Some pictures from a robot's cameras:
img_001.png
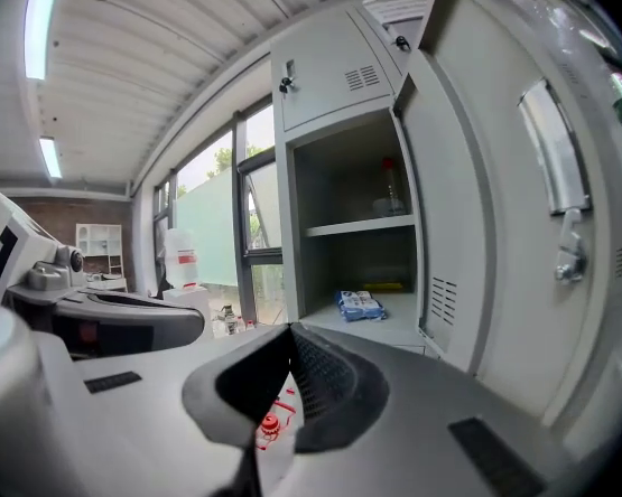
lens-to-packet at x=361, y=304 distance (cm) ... 35.0
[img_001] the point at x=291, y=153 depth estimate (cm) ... 37.0
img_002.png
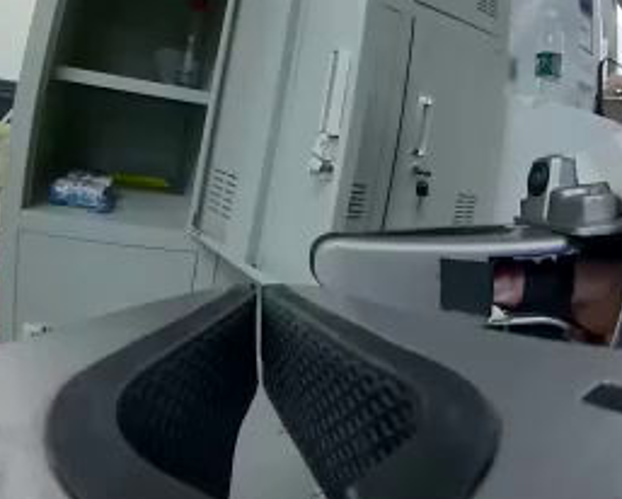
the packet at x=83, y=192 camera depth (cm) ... 48.4
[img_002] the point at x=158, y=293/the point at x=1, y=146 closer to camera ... point at x=158, y=293
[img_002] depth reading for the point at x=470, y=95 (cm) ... 67.9
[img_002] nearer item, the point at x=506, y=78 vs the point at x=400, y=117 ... point at x=400, y=117
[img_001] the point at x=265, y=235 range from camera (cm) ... 140.4
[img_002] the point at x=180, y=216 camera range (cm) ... 58.4
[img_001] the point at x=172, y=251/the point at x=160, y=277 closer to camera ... point at x=172, y=251
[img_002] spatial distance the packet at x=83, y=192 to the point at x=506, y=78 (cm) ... 86.5
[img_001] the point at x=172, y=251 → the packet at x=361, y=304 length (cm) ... 132.4
